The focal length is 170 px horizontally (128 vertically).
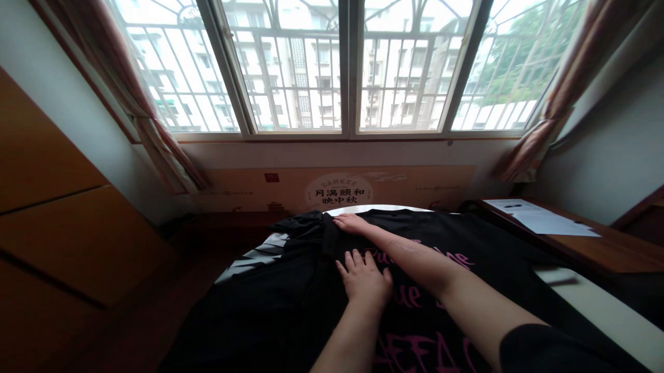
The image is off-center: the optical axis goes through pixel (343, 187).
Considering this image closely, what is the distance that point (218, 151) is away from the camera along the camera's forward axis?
123.3cm

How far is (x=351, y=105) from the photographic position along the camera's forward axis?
3.704 ft

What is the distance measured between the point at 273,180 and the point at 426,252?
1297mm

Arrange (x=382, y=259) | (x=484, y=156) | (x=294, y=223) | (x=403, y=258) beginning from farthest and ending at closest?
(x=484, y=156) > (x=294, y=223) > (x=382, y=259) > (x=403, y=258)

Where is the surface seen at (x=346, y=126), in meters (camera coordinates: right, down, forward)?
(0.020, -0.581, 1.184)

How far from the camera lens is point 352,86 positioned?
1054 millimetres

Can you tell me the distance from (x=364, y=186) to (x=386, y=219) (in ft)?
2.67

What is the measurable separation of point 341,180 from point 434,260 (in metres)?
1.11

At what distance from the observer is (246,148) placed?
1245 millimetres

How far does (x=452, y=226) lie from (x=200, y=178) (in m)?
1.67

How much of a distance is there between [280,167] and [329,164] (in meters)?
0.38

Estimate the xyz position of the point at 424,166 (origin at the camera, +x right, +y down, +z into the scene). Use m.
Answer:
(0.666, -0.228, 1.370)

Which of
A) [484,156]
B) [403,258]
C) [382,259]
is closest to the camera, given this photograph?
[403,258]

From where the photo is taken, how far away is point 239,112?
1.08 metres

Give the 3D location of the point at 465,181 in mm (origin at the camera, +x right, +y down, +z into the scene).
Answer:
(1080, -72, 1474)

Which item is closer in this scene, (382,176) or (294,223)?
(294,223)

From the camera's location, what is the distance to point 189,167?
3.830 feet

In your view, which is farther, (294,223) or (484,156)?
(484,156)

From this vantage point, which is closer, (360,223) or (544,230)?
(360,223)

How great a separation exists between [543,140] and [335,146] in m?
1.47

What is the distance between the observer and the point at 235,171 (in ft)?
4.28

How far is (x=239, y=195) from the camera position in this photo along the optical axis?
1429 millimetres

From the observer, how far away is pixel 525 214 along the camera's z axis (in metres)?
1.05
